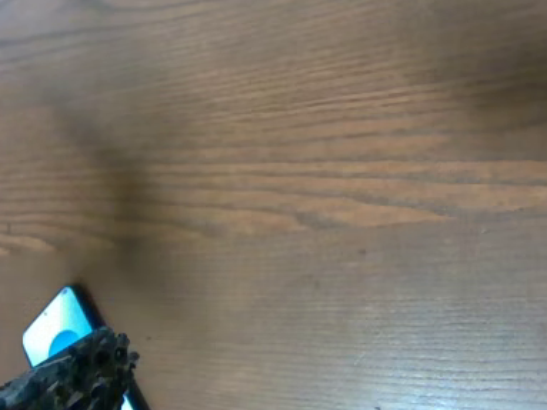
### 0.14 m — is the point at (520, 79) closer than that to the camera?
nope

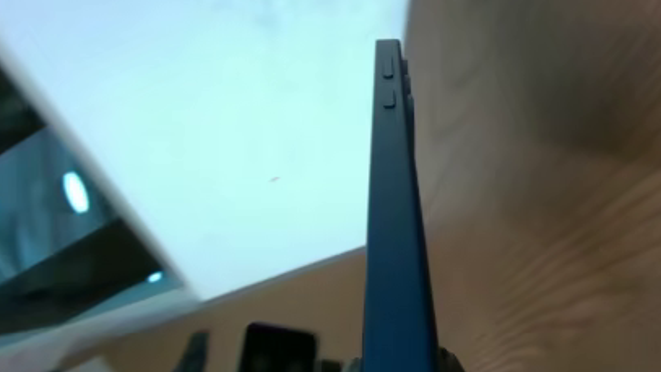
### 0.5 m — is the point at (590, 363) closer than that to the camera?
yep

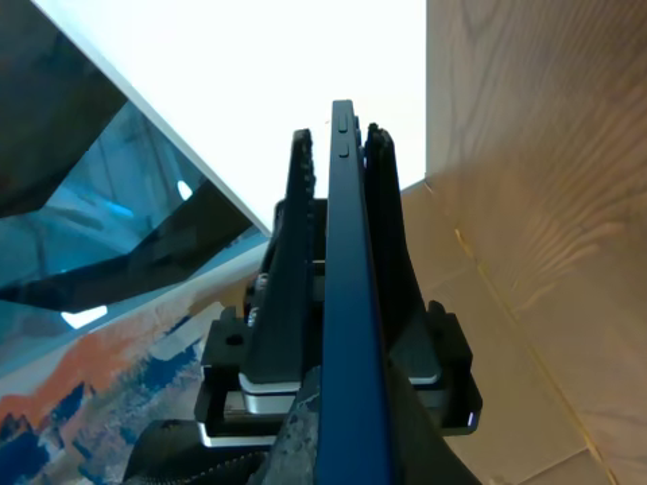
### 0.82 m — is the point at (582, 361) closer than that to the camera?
yep

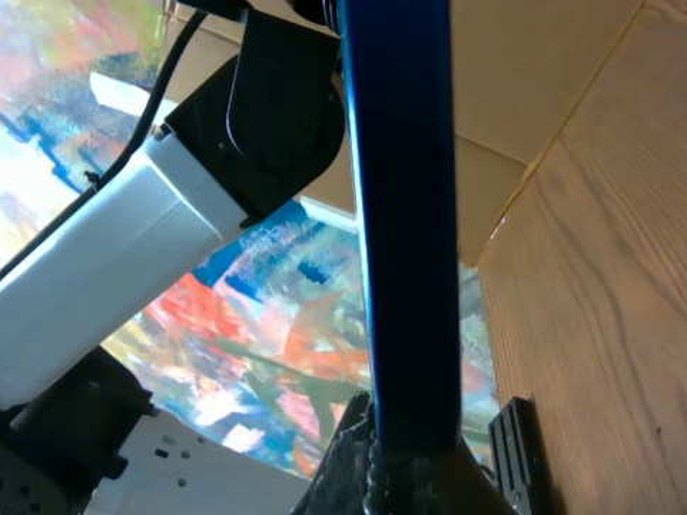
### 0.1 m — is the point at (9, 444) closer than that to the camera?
nope

